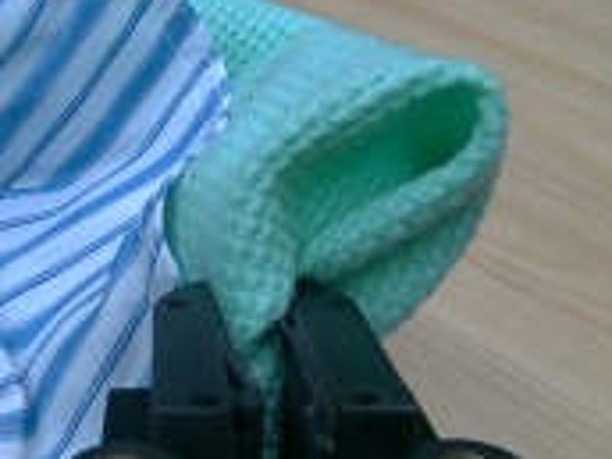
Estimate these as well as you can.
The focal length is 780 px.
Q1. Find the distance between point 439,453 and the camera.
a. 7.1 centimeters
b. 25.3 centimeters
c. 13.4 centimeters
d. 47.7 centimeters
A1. a

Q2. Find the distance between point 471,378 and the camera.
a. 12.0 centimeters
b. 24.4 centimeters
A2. b

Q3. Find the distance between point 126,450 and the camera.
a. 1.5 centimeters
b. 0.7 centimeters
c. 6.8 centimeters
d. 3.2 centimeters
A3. c

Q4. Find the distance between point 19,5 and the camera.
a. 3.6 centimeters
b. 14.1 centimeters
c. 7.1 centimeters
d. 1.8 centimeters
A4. b

